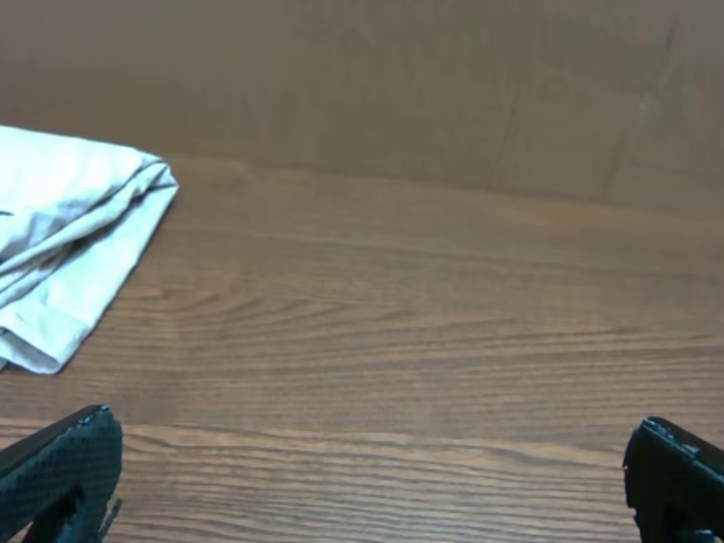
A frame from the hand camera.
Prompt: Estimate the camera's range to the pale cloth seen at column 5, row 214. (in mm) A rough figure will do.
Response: approx. 348 millimetres

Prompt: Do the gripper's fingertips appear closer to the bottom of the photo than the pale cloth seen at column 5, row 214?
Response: yes

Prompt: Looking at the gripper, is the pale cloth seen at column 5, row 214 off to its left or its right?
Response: left

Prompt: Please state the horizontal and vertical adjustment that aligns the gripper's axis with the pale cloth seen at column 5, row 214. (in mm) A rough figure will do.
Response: left 246 millimetres, then down 61 millimetres

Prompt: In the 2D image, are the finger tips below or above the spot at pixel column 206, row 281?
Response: below

